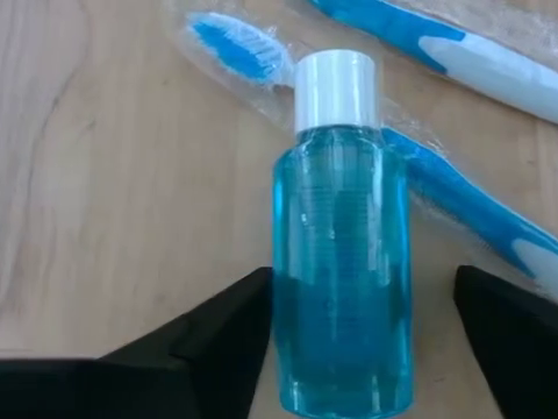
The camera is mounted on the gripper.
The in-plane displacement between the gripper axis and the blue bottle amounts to 0.7 centimeters left and 1.8 centimeters up.
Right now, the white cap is 5.6 centimeters from the gripper tips.
